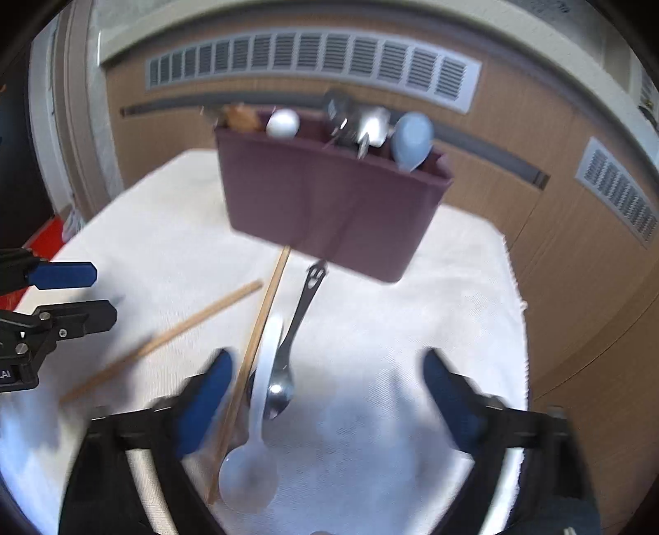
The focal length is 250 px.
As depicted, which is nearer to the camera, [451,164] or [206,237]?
[206,237]

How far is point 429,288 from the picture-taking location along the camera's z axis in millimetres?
215

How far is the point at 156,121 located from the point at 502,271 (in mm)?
655

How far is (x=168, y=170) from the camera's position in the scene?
1.072 ft

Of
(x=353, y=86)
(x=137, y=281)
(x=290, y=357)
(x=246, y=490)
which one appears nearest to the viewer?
(x=246, y=490)

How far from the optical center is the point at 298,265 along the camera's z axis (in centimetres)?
21.8

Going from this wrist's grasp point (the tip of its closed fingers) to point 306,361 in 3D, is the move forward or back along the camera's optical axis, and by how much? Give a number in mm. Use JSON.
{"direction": "forward", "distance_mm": 31}

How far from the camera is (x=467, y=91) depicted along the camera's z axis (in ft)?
0.701

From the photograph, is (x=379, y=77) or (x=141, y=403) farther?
(x=379, y=77)

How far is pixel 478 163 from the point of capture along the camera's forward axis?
0.896ft

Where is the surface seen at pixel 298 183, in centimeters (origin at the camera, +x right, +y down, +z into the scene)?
(-2.1, -6.9, 17.2)

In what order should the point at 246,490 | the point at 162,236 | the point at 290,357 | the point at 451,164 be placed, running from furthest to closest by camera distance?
1. the point at 451,164
2. the point at 162,236
3. the point at 290,357
4. the point at 246,490

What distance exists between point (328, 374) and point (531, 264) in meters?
0.405

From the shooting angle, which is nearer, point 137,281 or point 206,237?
point 137,281

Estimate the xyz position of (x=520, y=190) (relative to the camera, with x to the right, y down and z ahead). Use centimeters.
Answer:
(27.6, -12.7, 26.9)

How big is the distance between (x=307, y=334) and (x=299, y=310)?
22 mm

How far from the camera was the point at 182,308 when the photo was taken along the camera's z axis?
0.568 ft

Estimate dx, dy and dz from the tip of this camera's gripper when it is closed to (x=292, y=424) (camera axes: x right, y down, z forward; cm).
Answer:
(-2.2, 4.9, 0.2)

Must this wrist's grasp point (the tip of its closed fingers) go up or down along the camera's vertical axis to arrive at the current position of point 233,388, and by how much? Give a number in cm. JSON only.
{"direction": "down", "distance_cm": 3.2}

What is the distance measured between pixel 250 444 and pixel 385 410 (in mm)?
85

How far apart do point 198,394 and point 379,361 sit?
0.402 ft

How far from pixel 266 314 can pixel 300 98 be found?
0.307 meters

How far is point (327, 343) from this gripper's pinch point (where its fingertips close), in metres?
0.043

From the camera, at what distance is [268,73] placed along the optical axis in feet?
0.882

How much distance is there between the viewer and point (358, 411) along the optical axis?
141 mm

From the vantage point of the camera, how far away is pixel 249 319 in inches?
6.96

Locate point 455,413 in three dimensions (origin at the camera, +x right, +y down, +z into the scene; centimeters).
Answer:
(4.6, 4.8, 7.3)
